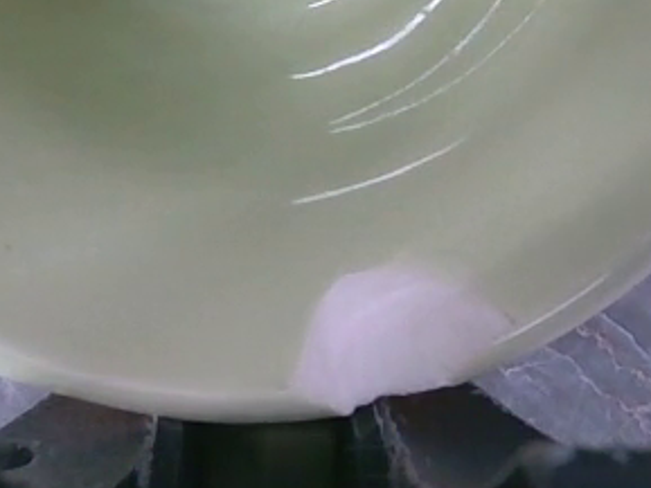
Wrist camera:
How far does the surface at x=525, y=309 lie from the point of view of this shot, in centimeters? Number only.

9.2

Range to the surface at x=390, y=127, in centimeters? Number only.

11.5

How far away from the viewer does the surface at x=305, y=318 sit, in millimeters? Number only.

95

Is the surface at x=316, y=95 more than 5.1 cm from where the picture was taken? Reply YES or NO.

YES

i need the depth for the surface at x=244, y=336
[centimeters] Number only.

9.3

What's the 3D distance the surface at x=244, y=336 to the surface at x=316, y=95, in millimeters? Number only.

42

